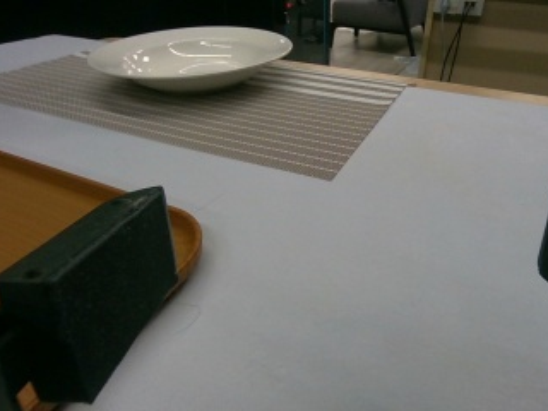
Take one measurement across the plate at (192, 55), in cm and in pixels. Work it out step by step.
True size ≈ 18.7 cm
Edges: (92, 67), (290, 52)
Size in the image = √((290 - 92)² + (67 - 52)²) = 199 px
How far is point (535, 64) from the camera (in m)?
1.329
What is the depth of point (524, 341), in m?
0.152
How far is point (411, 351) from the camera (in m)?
0.148
